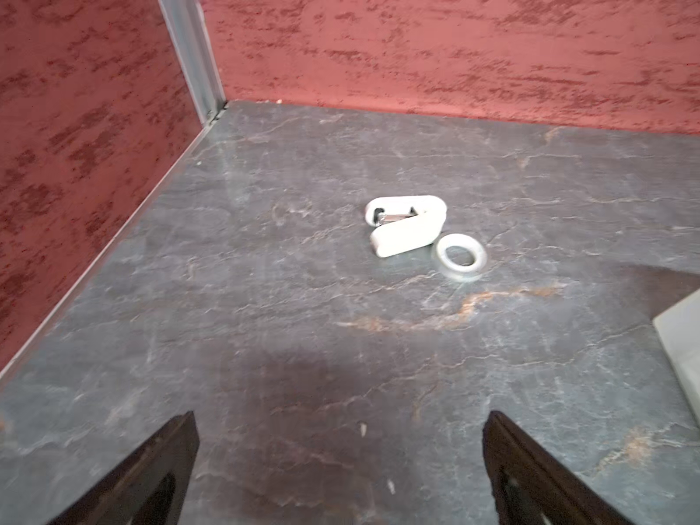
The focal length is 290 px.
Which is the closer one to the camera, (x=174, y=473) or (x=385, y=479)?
(x=174, y=473)

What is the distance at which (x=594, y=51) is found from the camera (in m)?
0.36

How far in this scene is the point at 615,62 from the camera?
0.36 meters

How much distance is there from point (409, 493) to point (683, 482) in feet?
0.49

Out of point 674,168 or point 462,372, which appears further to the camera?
point 674,168

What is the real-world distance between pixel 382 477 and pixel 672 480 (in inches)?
6.15

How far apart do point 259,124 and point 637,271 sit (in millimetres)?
418

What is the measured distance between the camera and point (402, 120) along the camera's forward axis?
0.39m

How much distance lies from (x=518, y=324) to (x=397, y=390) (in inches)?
4.05

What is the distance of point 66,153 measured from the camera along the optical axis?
0.872ft

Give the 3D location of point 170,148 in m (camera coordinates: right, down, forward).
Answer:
(-0.254, -0.151, 0.403)

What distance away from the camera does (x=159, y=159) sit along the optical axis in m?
0.38

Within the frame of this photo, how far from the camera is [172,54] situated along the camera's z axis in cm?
37.6

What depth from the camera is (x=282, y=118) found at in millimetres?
392

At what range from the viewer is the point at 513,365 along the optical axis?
203 mm

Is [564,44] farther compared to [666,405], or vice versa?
[564,44]

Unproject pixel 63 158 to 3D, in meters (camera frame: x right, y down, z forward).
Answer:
(-0.271, -0.092, 0.263)

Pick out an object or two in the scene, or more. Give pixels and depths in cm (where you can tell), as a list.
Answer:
- smooth white plastic stapler [407,225]: 24.4 cm
- whitish ring [460,257]
